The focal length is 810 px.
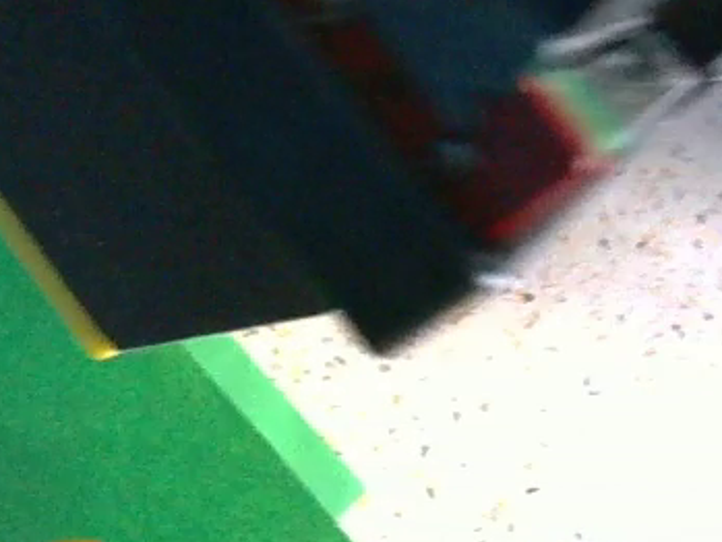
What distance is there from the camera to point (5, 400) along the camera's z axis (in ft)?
0.463

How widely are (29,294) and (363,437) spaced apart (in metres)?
0.070

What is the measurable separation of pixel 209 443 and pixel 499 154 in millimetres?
98

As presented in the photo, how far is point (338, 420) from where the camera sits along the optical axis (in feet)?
0.534

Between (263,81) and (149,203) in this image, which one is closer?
(263,81)

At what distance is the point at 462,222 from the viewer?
0.137 feet

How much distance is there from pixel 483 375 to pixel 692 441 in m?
0.051

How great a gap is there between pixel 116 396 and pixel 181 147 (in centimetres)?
7.1

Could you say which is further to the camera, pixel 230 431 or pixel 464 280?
pixel 230 431

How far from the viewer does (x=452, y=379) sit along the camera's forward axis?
0.170m

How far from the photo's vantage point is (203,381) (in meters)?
0.126

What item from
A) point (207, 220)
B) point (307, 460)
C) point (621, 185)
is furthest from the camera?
point (621, 185)

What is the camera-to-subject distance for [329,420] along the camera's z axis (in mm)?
162

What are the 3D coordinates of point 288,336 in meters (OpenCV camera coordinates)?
(-0.015, 0.013, 0.163)

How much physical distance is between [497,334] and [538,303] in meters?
0.012

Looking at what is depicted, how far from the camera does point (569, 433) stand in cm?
17.4

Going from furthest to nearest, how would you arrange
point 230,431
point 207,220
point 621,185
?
point 621,185 → point 230,431 → point 207,220

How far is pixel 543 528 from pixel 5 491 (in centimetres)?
10.7

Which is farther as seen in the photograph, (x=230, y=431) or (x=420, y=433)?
(x=420, y=433)

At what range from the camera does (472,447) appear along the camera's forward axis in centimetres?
16.9

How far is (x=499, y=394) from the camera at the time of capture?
0.562 feet

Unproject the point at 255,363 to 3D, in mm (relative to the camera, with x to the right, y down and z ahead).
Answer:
(-21, 18, 159)

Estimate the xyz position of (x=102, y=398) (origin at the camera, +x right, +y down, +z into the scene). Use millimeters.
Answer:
(-44, 22, 133)
